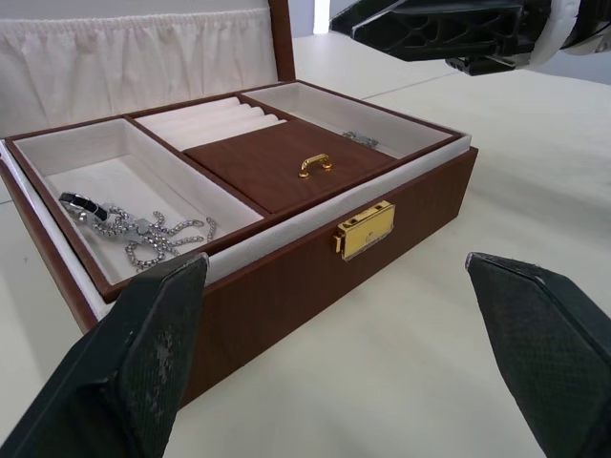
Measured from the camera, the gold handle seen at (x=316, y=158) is 17.4 cm away.
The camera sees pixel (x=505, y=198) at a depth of 27.8 cm.
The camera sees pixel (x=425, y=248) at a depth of 22.6 cm.
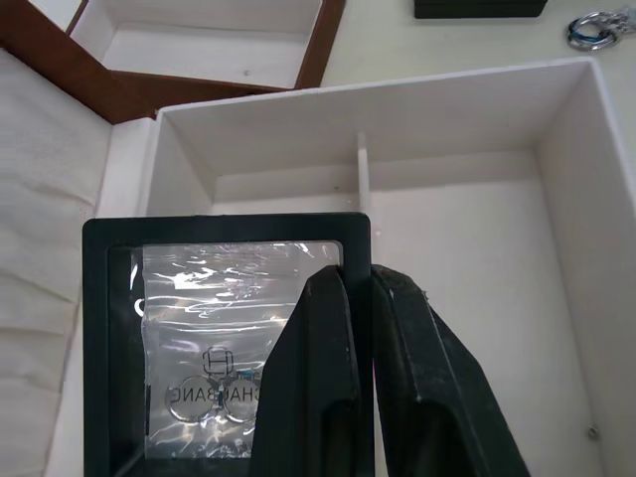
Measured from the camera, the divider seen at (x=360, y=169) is 16.1 cm away.
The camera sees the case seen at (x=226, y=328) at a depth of 10.3 cm.
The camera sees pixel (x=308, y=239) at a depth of 9.5 cm.
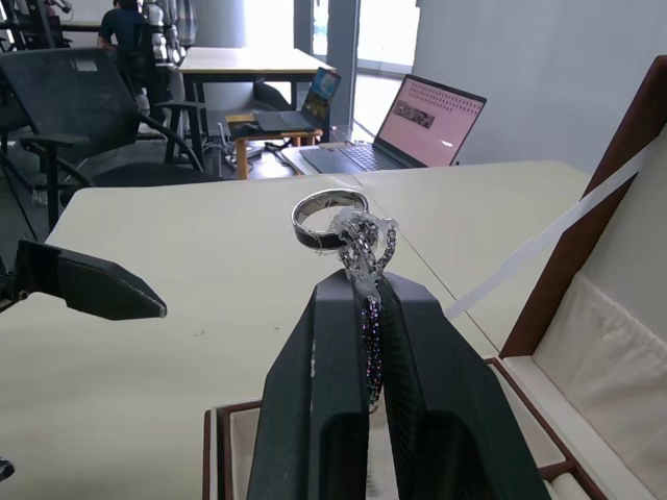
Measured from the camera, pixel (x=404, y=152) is 113.7 cm away.
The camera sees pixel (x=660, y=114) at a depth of 17.2 cm.
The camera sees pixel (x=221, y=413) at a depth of 19.9 cm.
